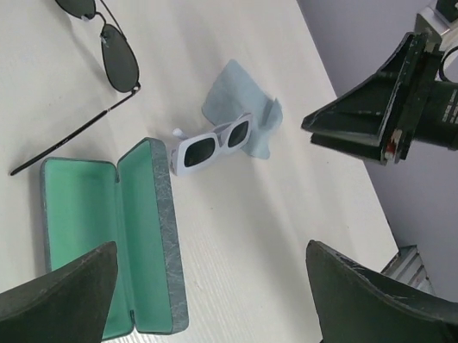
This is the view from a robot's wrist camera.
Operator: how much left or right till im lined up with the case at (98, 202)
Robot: left by 109 mm
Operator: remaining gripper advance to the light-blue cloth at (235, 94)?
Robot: 358 mm
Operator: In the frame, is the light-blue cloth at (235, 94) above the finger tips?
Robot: yes
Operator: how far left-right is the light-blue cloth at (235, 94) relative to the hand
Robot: right by 31 mm
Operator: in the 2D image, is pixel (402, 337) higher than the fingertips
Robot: no
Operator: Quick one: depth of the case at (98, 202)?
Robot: 320 mm
